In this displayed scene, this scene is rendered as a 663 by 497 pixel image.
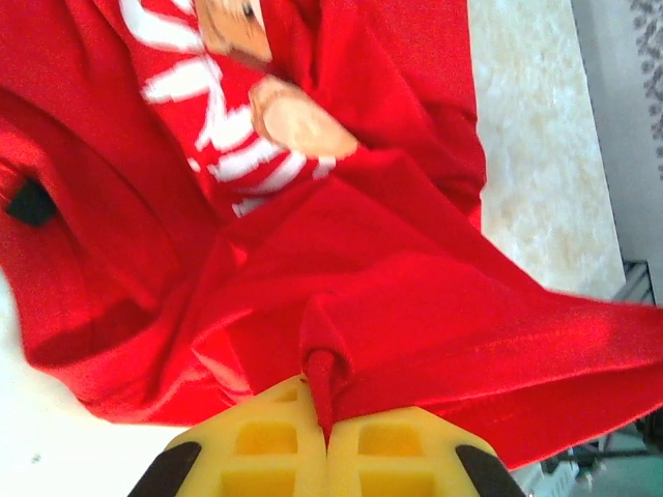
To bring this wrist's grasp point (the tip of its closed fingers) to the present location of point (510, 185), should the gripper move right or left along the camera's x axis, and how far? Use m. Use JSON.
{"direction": "right", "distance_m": 0.182}

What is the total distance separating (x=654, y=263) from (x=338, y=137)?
25.58 inches

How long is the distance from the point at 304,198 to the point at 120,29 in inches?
4.13

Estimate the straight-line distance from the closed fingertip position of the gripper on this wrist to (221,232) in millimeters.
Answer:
119

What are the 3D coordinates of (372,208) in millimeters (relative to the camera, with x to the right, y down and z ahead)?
(22, -20, 189)

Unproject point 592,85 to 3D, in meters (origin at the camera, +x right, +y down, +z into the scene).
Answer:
(0.404, -0.252, 0.608)

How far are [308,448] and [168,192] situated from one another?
159 millimetres

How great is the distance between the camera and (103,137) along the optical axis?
0.177m

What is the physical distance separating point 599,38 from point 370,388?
0.721 meters

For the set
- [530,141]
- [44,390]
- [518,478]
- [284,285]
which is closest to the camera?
[284,285]

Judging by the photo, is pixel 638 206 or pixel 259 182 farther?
pixel 638 206

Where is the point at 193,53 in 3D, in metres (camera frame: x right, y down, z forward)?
(-0.055, -0.084, 0.170)

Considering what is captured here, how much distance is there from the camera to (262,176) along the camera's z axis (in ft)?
0.626

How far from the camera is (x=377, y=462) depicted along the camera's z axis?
60mm

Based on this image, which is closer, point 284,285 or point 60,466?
point 284,285

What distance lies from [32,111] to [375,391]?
0.172 meters

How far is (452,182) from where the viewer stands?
0.944 feet

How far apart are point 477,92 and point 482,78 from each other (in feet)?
0.067

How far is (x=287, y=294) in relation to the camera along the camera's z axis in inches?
5.51

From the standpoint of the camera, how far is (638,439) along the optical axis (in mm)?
378

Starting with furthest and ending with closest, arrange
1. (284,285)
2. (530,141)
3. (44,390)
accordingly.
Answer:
(530,141) > (44,390) > (284,285)

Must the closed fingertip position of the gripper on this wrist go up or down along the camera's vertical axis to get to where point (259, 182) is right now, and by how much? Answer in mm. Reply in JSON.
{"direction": "up", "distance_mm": 67}

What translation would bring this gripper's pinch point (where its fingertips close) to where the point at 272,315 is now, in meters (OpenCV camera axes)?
(-0.018, -0.013, 0.045)

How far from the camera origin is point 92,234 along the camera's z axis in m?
0.171

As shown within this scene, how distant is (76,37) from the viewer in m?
0.172

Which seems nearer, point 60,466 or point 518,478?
point 60,466

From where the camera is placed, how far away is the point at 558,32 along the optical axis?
49.5cm
